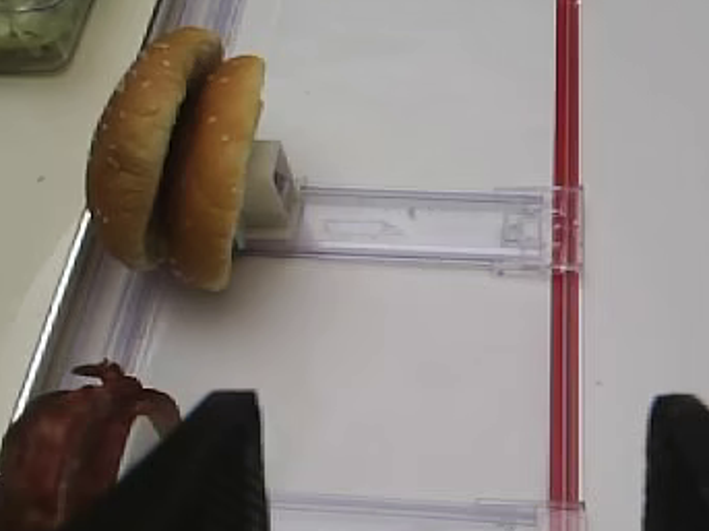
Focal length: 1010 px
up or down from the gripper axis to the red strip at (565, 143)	down
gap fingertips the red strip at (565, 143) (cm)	32.1
